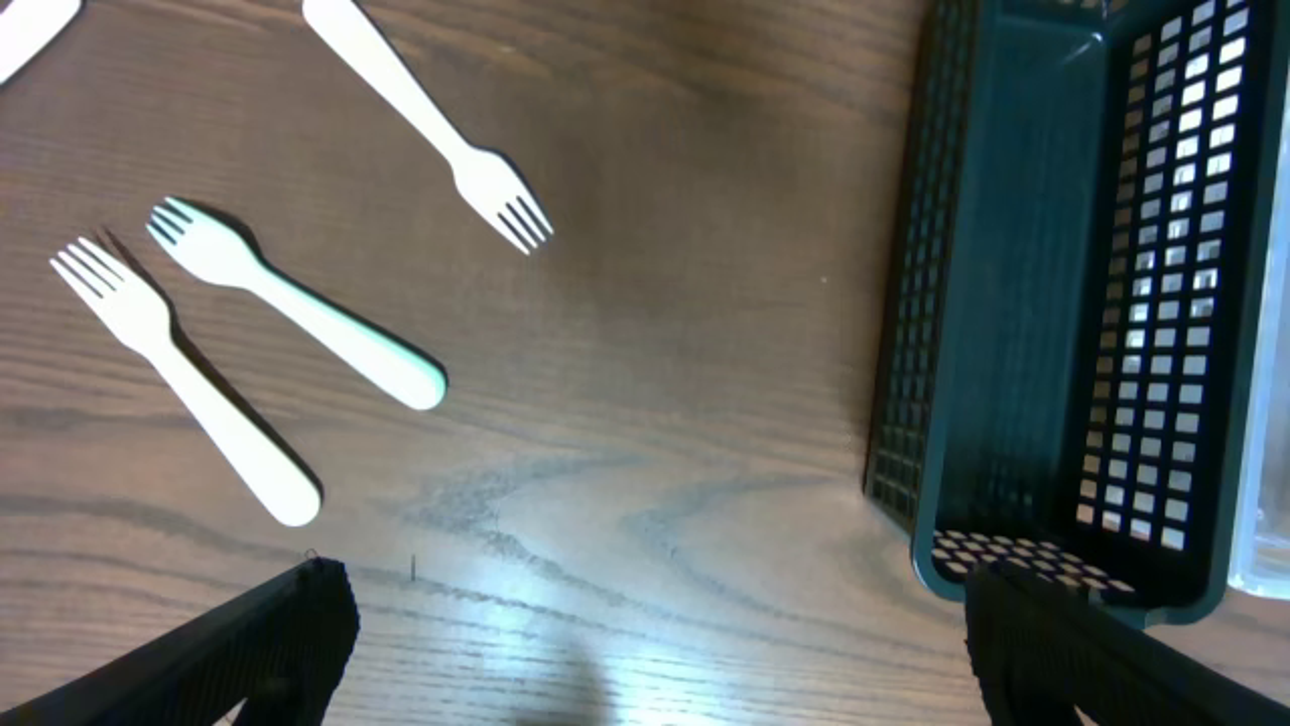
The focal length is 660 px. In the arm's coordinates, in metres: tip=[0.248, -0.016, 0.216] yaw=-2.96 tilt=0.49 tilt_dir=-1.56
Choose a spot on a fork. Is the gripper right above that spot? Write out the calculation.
Fork: at (132, 309)
Going straight down, the gripper lands at: (604, 445)
Offset right in the picture ≈ -0.220 m
Offset up in the picture ≈ 0.063 m
Picture right, in the arm's axes = (cos(yaw), sin(yaw)) = (cos(-2.96), sin(-2.96)) = (-0.984, -0.181)
Picture up, in the arm's axes = (-sin(yaw), cos(yaw)) = (0.181, -0.984)
Move = offset right × picture right + offset up × picture up = -0.220 × (-0.984, -0.181) + 0.063 × (0.181, -0.984) = (0.228, -0.022) m
Goal = tip + move = (0.248, -0.016) + (0.228, -0.022) = (0.476, -0.038) m
Length of the move = √(0.228² + (-0.022)²) = 0.229 m
Lined up (within 0.02 m)? 0.229 ≥ 0.02, so no
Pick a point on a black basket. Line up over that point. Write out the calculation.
Black basket: at (1081, 249)
Going straight down, the gripper lands at: (604, 445)
Offset right in the picture ≈ 0.247 m
Offset up in the picture ≈ 0.102 m
Picture right, in the arm's axes = (cos(yaw), sin(yaw)) = (cos(-2.96), sin(-2.96)) = (-0.984, -0.181)
Picture up, in the arm's axes = (-sin(yaw), cos(yaw)) = (0.181, -0.984)
Move = offset right × picture right + offset up × picture up = 0.247 × (-0.984, -0.181) + 0.102 × (0.181, -0.984) = (-0.225, -0.145) m
Goal = tip + move = (0.248, -0.016) + (-0.225, -0.145) = (0.023, -0.161) m
Length of the move = √((-0.225)² + (-0.145)²) = 0.268 m
Lined up before moving (within 0.02 m)? 0.268 ≥ 0.02, so no
